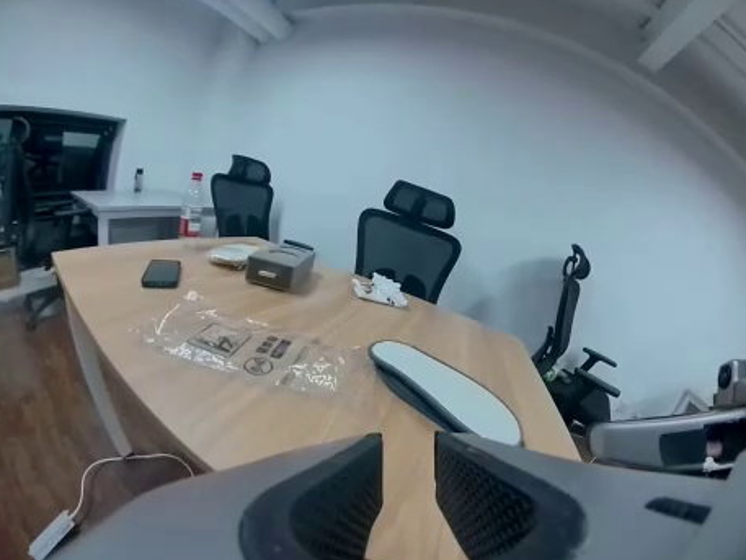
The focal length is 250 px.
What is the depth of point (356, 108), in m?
1.438
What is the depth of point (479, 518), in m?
0.073
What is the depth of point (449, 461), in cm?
9.7
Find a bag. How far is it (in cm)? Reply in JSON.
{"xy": [229, 343], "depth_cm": 32.2}
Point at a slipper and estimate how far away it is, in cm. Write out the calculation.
Location: (444, 389)
Edge pixels: (369, 350), (523, 442)
Span in pixels = sqrt((523 - 369)**2 + (442 - 350)**2) = 179 px
Physical span ~ 26.4 cm
Distance = focal length * physical span / span in pixels = 250 * 26.4 / 179 = 36.9 cm
